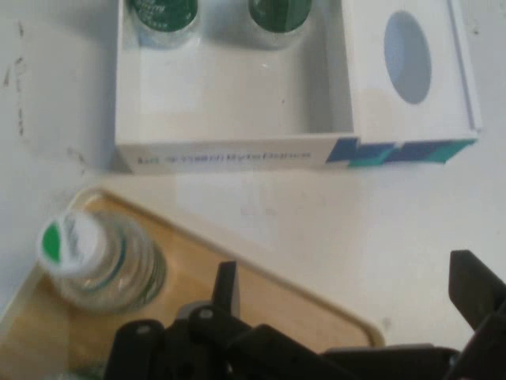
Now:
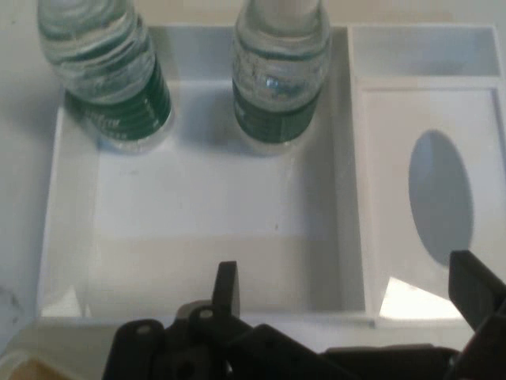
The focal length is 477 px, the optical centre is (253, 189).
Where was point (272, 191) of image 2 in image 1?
[278, 76]
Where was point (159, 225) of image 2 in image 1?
[191, 102]
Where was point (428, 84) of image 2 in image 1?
out of view
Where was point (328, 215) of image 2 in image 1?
[323, 93]
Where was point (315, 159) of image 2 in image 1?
[312, 51]
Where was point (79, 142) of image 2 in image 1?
[130, 30]
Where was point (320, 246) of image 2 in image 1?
[317, 116]
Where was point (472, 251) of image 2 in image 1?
[430, 95]
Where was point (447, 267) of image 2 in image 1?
[412, 106]
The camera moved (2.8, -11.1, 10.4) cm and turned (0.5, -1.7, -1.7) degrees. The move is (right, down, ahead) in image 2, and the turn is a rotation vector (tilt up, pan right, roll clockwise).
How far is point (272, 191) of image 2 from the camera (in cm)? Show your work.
Match in image 1: (278, 76)
Lens distortion: small
With the camera's turn undone = (278, 76) rotated by (-0.5, 1.7, 1.7) degrees = (295, 81)
Shift in y = 81 - 191 = -110 px
Pixels from centre = 81 - 189 = -108 px
Depth = (focal length * move down - pixels from centre * move ahead) / shift = (477 * (-11.1) - (-108) * 10.4) / (-110) = (-5294.7 - (-1123.2)) / (-110) = -4171.5 / (-110) = 37.9 cm
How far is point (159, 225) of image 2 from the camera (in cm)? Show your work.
Match in image 1: (191, 102)
Lens distortion: small
With the camera's turn undone = (191, 102) rotated by (-0.5, 1.7, 1.7) degrees = (208, 105)
Shift in y = 105 - 225 = -120 px
Pixels from centre = 105 - 189 = -84 px
Depth = (focal length * move down - pixels from centre * move ahead) / shift = (477 * (-11.1) - (-84) * 10.4) / (-120) = (-5294.7 - (-873.6)) / (-120) = -4421.1 / (-120) = 36.8 cm
